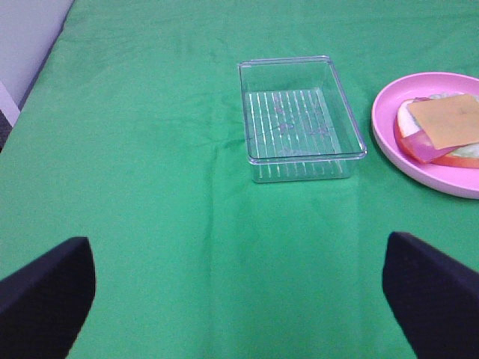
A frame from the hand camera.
The TCP must translate sideways to align with the plate @ x=459, y=182, by 264 millimetres right.
The side offset from the fingertips to the cheese slice @ x=447, y=119 works out to 271 millimetres right.
The remaining forward travel before the fingers are even with the plate @ x=459, y=182 is 295 millimetres.
